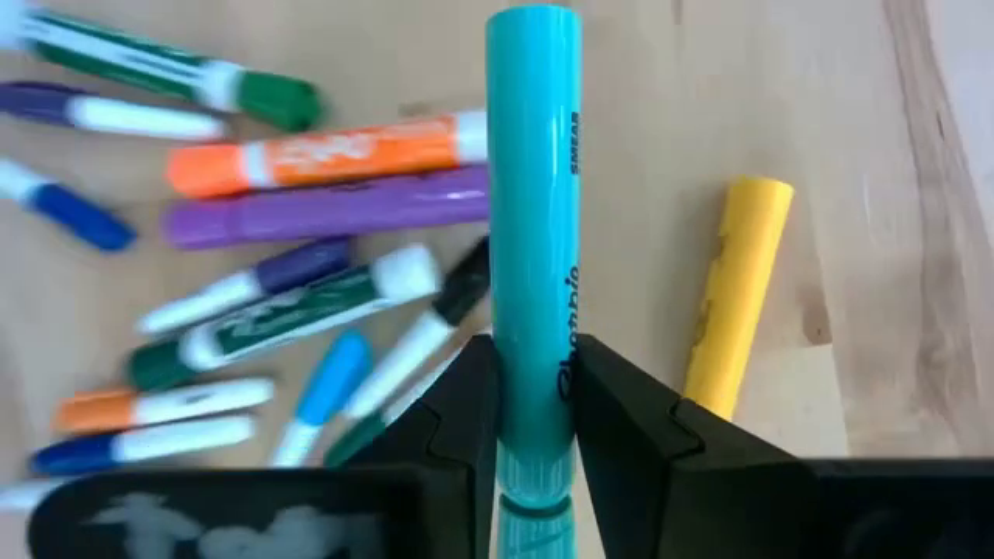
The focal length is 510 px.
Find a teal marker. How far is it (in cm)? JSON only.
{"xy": [533, 185], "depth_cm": 9.0}
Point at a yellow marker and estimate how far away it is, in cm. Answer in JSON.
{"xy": [733, 295], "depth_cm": 16.1}
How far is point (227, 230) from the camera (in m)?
0.173
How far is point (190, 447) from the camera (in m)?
0.187
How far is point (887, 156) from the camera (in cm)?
16.6
